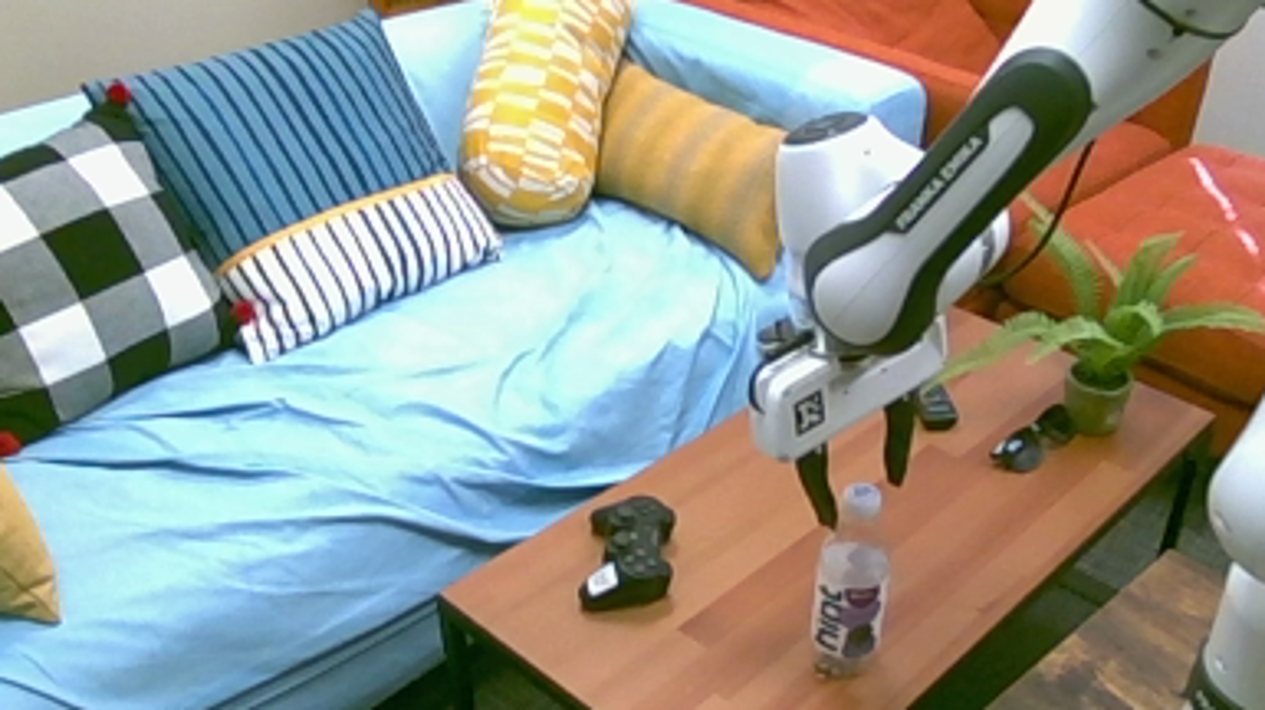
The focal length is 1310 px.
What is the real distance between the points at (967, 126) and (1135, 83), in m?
0.098
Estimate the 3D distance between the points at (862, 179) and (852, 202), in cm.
1.9
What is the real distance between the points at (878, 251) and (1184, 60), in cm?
21.5
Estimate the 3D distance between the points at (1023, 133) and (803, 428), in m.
0.342
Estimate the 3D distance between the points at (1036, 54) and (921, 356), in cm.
38.0
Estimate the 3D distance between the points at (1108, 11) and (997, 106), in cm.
8.0
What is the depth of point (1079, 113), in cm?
76.6
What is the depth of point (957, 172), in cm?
80.9
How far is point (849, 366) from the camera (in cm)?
105.4
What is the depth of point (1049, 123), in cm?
76.9
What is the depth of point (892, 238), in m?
0.853
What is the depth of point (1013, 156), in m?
0.788
